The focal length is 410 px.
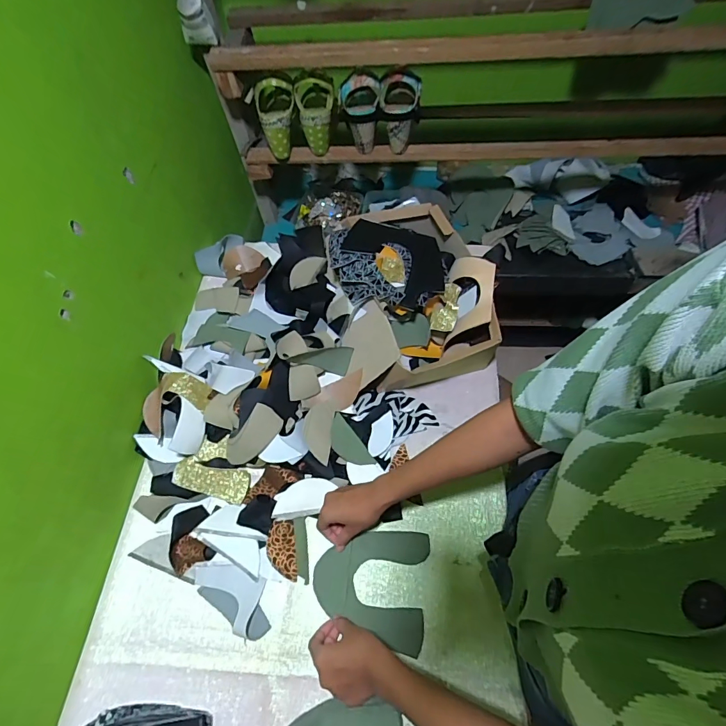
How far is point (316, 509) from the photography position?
632 millimetres

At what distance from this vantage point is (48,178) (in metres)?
0.49

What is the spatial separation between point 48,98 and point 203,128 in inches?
16.86

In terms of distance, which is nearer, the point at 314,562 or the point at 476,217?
the point at 314,562

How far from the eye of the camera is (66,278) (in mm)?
523

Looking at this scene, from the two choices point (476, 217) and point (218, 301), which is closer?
point (218, 301)

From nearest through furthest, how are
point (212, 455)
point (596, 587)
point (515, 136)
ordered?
point (596, 587), point (212, 455), point (515, 136)

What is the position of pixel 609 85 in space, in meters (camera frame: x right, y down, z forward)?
(0.597, -0.672, 0.982)

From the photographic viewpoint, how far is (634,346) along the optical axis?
0.928 ft

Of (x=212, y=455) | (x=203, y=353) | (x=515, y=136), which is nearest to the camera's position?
(x=212, y=455)

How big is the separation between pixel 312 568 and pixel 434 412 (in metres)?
0.32

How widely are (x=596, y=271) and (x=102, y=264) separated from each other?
105.8 centimetres

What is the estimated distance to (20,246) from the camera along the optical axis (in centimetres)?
45.9

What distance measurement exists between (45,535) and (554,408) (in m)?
0.62

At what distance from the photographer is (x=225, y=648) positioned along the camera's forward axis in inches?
22.11

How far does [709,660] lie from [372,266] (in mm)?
611

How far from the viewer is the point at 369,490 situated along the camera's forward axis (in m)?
0.56

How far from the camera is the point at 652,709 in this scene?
0.642ft

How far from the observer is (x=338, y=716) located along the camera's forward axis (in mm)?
499

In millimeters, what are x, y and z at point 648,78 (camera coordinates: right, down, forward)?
(684, -683, 974)

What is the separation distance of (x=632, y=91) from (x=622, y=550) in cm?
118.4

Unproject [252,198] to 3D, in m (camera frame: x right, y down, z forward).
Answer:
(-0.303, -0.450, 1.112)
